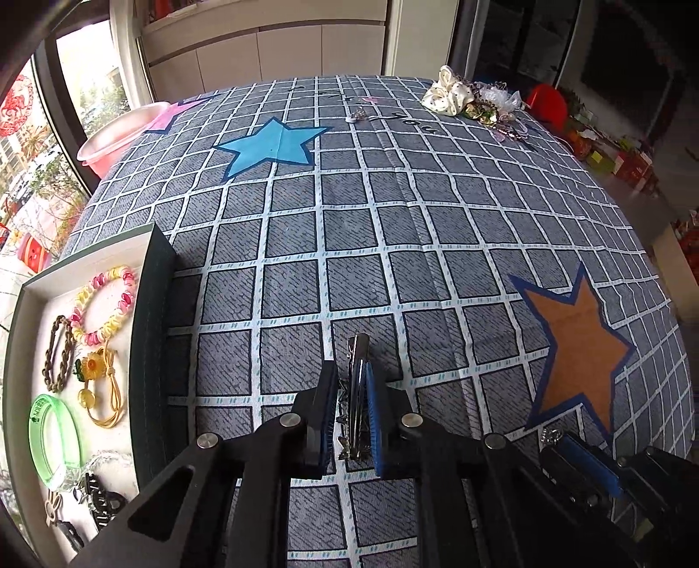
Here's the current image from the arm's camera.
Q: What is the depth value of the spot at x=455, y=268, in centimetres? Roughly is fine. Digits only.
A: 17
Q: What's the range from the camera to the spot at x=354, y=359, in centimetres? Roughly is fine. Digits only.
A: 13
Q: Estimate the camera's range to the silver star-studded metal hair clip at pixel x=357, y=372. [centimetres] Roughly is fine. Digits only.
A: 12
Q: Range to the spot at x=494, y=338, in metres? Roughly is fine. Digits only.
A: 0.14
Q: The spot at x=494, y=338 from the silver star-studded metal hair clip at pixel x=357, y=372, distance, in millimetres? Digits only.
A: 86
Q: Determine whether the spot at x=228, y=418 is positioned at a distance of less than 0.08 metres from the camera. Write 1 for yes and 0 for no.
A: 0
